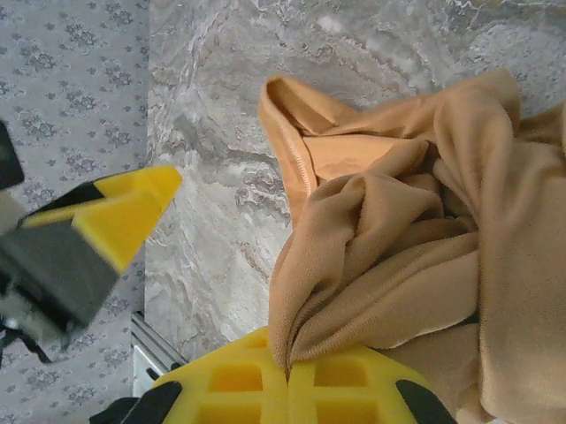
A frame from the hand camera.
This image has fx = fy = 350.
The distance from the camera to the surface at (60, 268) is 6 inches.
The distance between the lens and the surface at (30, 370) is 25 inches.
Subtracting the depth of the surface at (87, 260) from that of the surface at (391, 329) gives -3 inches.
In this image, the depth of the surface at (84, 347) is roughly 27 inches.
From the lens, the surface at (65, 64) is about 24 inches away.
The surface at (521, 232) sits 5 inches from the camera.
